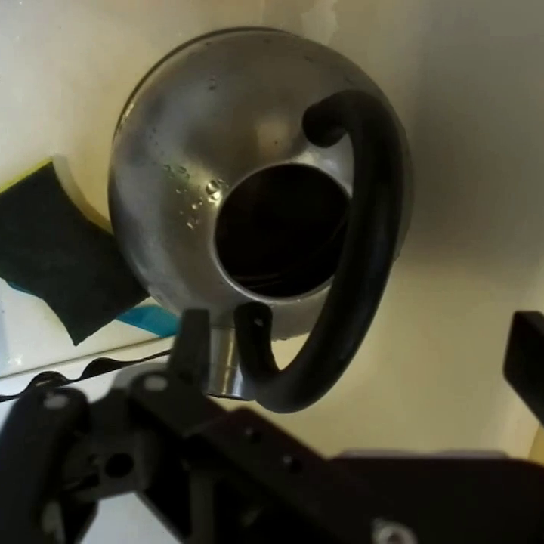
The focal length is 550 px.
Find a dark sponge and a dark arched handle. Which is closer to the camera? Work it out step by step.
Dark sponge: at (48, 245), depth ≈ 36.8 cm
Dark arched handle: at (381, 190), depth ≈ 18.2 cm
Depths: 18.2 < 36.8
Closer: dark arched handle
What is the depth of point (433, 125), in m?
0.37
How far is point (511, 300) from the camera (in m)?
0.34
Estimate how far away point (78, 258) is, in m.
0.38
